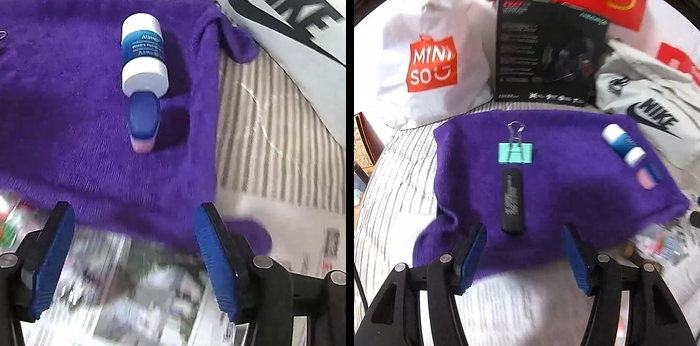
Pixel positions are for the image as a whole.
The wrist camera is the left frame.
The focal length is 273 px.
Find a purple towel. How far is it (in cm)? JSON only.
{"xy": [59, 121], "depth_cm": 21.4}
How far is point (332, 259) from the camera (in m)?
0.14
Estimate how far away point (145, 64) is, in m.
0.19
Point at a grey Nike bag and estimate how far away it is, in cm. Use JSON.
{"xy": [329, 15], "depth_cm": 15.2}
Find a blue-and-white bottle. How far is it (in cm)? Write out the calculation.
Pixel: (144, 55)
Opposite edges: (121, 84), (169, 81)
Size in pixels = sqrt((169 - 121)^2 + (84 - 81)^2) = 48 px
Real size ≈ 3.5 cm
Depth = focal length * real size / size in pixels = 273 * 3.5 / 48 = 19.9 cm
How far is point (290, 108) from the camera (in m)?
0.22
